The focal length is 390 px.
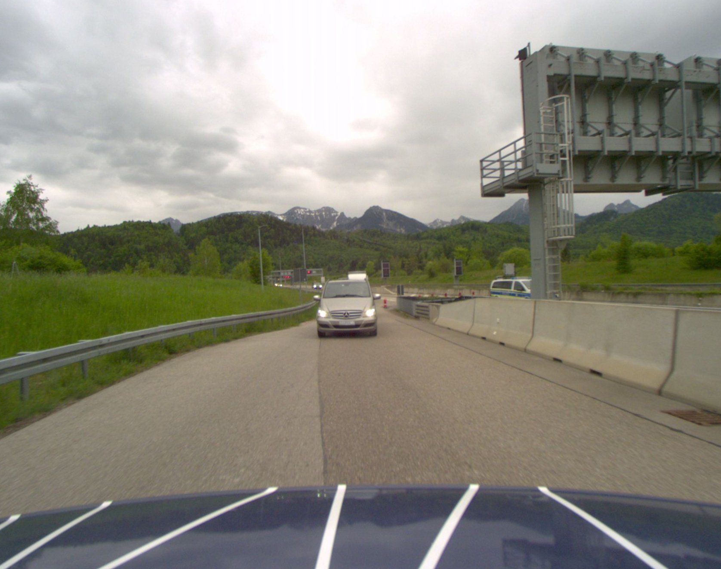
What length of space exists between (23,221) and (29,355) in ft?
130

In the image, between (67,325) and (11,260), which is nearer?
(67,325)

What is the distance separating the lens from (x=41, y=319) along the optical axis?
9.42 m

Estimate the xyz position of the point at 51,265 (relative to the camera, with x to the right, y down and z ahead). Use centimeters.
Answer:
(-1817, -109, 2214)

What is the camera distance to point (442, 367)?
804 centimetres

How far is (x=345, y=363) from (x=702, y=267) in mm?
55263

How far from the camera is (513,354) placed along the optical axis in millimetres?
9280

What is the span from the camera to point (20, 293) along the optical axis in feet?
37.3

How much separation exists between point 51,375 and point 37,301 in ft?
22.7

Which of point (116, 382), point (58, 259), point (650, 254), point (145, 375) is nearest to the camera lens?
point (116, 382)

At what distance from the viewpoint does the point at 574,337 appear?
7.34m

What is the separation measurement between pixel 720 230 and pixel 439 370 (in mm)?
56294

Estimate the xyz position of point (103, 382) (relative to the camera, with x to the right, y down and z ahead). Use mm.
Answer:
(-4390, 1675, 6430)

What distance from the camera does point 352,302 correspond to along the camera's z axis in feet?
39.8

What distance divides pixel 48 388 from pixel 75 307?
5.71 metres

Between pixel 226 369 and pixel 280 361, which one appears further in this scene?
pixel 280 361

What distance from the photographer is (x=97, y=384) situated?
21.4ft

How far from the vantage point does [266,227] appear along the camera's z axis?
3365 cm

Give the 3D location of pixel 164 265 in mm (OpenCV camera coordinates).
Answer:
(-22250, -2069, 43346)

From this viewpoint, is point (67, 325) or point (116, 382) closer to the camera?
point (116, 382)

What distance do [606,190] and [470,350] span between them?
31.6ft

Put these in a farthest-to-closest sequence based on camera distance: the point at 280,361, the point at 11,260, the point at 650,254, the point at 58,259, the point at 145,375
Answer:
the point at 650,254 > the point at 58,259 > the point at 11,260 > the point at 280,361 > the point at 145,375

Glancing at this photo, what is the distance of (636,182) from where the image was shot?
14883 mm
